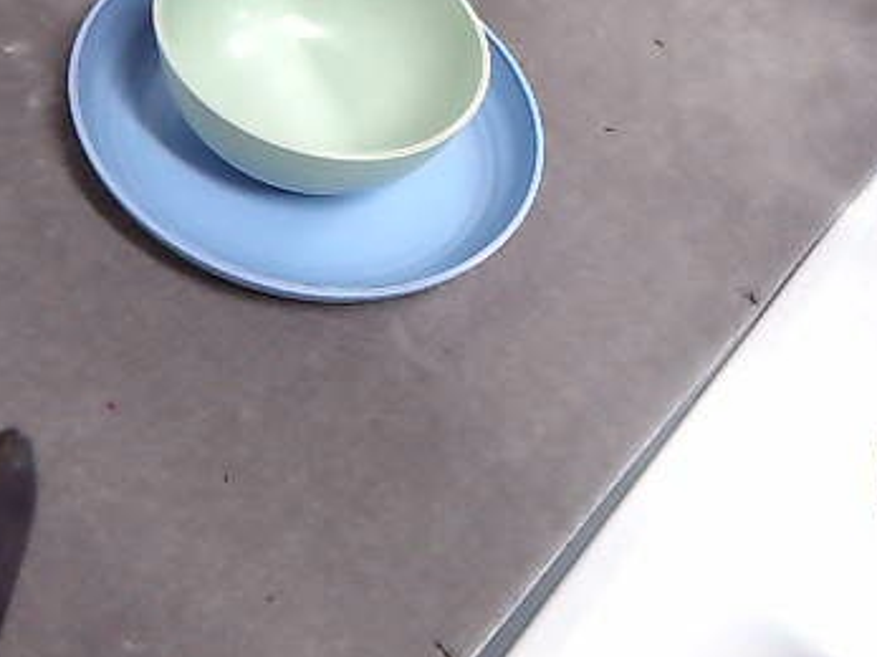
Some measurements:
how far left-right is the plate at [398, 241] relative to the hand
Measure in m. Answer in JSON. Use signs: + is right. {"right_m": -0.028}
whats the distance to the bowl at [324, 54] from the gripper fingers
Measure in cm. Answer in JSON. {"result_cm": 41.3}
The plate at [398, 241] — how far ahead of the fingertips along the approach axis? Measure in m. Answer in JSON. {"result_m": 0.328}
